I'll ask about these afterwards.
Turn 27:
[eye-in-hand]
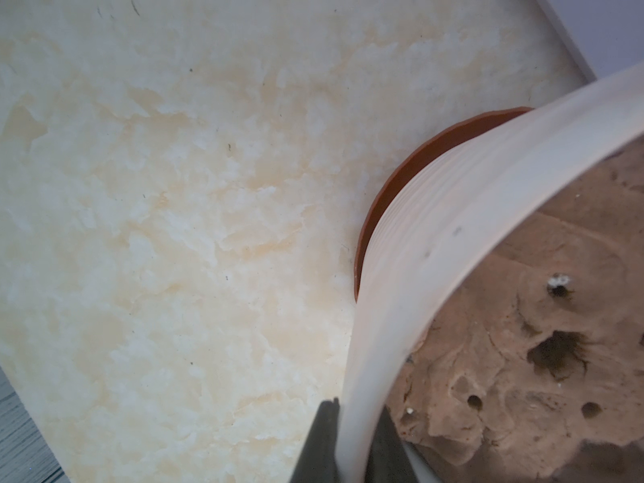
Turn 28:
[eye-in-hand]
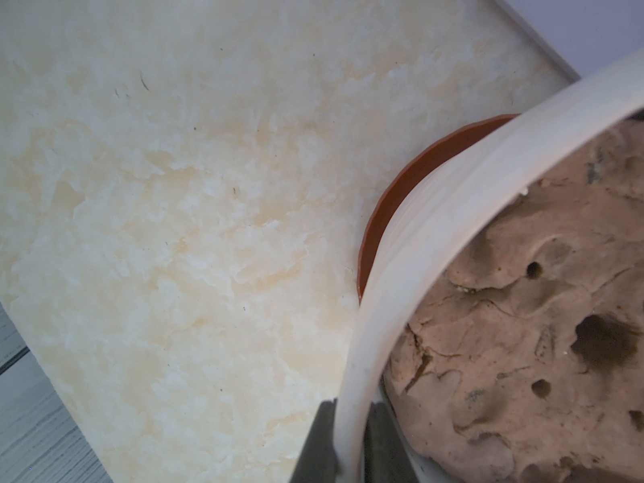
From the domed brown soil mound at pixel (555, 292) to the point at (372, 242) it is 116 mm.
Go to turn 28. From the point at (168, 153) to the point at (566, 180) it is 264 mm.
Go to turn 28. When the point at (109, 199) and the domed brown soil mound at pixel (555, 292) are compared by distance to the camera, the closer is the domed brown soil mound at pixel (555, 292).
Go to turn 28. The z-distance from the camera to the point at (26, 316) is 320 mm.
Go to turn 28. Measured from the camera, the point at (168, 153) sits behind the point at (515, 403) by 135 mm.
